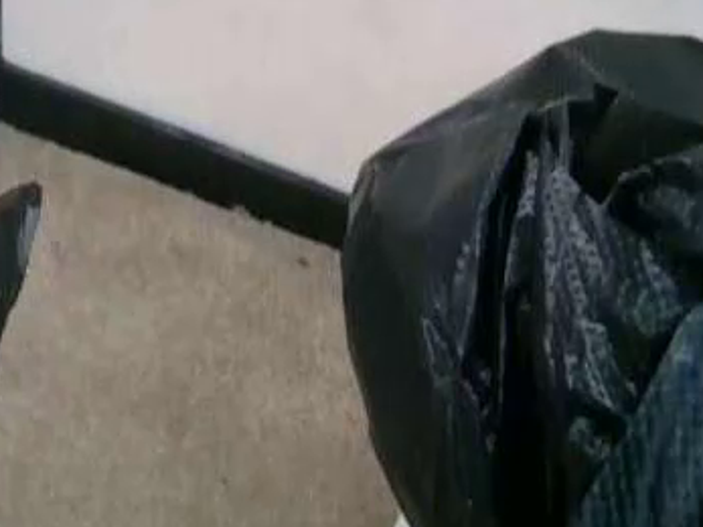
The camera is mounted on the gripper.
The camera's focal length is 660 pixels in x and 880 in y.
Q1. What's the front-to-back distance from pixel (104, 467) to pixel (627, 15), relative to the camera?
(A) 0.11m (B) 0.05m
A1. A

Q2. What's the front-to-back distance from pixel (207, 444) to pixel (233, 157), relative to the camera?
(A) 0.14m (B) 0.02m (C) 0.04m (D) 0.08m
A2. A

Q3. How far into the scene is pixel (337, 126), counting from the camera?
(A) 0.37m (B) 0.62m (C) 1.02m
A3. B

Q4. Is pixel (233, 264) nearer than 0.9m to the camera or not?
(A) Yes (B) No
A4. A

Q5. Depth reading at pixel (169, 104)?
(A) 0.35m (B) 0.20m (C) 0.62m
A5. C

